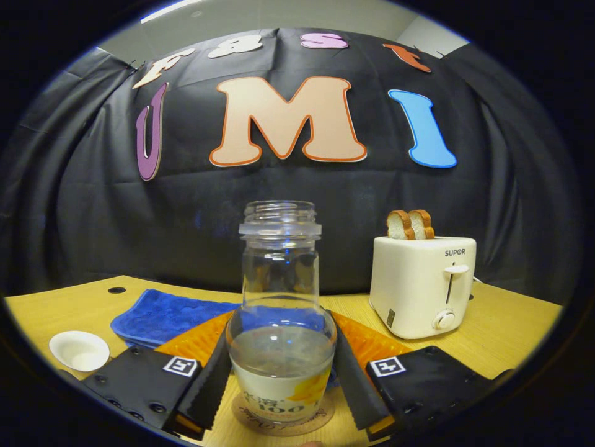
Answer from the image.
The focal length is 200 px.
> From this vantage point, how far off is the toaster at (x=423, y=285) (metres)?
0.211 m
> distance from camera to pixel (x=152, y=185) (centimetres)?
45.4 cm
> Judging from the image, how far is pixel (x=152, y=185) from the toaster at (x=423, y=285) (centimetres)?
67.6 cm
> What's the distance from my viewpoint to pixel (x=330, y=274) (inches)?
17.8 in
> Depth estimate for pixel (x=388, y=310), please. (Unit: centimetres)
27.2 cm
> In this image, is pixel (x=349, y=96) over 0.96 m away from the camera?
no
